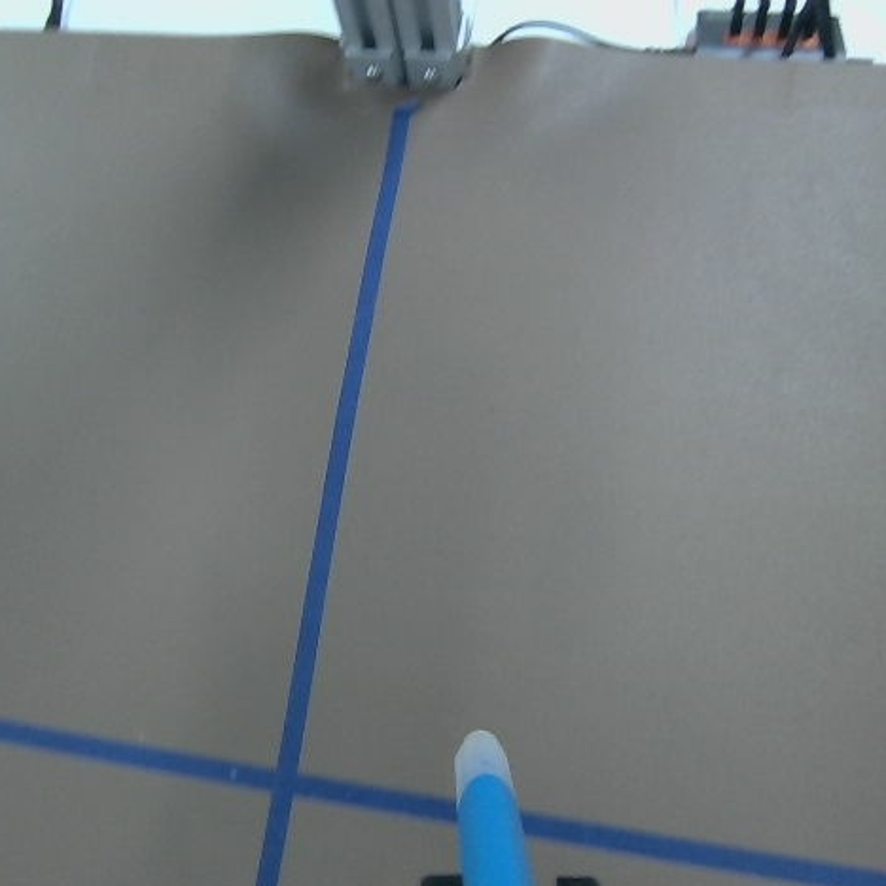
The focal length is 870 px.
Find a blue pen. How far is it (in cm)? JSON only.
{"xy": [498, 881], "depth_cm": 16.4}
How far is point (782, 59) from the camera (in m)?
0.48
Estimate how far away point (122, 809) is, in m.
0.41
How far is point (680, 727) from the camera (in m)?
0.39
